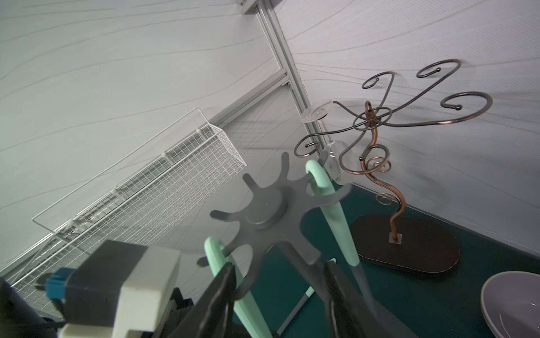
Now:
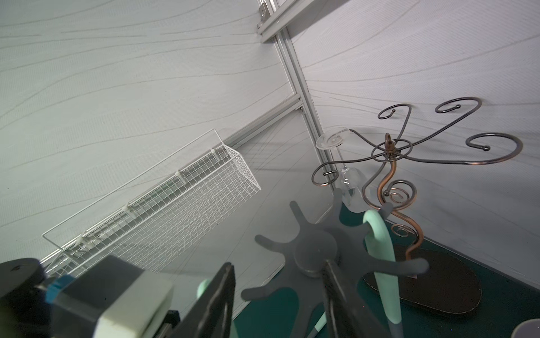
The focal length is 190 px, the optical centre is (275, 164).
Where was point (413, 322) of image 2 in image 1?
[395, 283]
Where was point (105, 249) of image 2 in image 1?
[98, 231]
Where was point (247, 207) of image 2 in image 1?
[238, 186]
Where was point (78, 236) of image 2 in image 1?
[69, 219]
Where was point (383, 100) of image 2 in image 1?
[367, 69]
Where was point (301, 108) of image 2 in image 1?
[288, 84]
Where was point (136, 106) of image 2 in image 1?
[114, 85]
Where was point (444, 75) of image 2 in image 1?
[425, 38]
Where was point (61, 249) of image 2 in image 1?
[53, 233]
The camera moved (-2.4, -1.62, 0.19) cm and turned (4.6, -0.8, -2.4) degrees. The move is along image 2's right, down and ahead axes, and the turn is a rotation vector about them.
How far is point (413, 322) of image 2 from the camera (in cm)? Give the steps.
Match in image 1: (395, 283)
Lens distortion: small, but non-square pixels can throw off triangulation
Estimated depth ~ 37.5 cm
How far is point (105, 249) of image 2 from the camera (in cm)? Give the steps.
Match in image 1: (98, 231)
Lens distortion: small, but non-square pixels can throw off triangulation
Estimated depth ~ 39.4 cm
